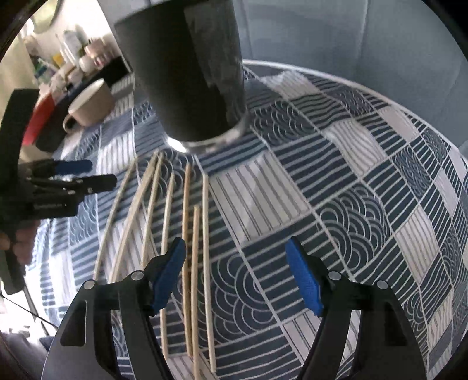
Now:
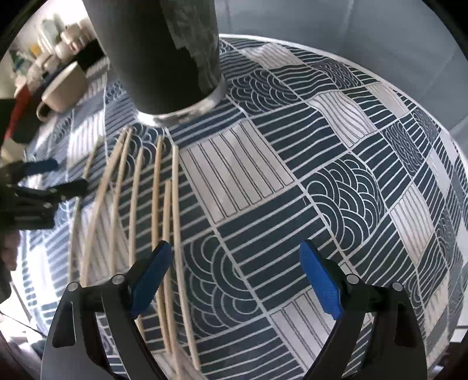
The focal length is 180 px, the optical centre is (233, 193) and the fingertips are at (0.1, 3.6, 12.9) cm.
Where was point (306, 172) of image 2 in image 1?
[320, 200]
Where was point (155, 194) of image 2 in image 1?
[186, 216]
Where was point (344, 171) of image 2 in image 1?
[354, 199]
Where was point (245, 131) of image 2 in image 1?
[267, 163]
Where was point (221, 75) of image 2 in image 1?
[245, 107]
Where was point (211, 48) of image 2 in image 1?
[238, 85]
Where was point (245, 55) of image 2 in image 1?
[266, 85]
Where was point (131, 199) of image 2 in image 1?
[164, 218]
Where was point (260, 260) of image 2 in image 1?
[277, 277]
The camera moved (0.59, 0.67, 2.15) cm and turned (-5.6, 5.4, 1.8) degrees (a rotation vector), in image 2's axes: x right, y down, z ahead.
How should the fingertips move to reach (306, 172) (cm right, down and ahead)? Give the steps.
Match in image 1: (320, 200)
Lens distortion: small
Corrected for the turn = (320, 200) rotated by (5.6, -5.4, -1.8) degrees = (300, 180)
Disparity in y = 180 - 172 = 8 px, too small to triangulate
Estimated depth: about 14.0 cm
Right of the camera: about 6.1 cm
Down from the camera: about -1.8 cm
From the fingertips = (right, down, depth) - fingertips = (6.1, -1.8, 14.0) - (0.1, 3.6, 12.9) = (6.0, -5.4, 1.1) cm
If I closed now, would that point be between the fingertips? no
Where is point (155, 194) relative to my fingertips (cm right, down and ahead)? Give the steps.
Match in image 1: (186, 216)
Lens distortion: too large to triangulate
Estimated depth: about 14.0 cm
Right of the camera: about -6.5 cm
Down from the camera: about 0.1 cm
From the fingertips = (right, down, depth) - fingertips = (-6.5, 0.1, 14.0) - (0.1, 3.6, 12.9) = (-6.6, -3.5, 1.1) cm
If I closed now, would that point be between the fingertips? no
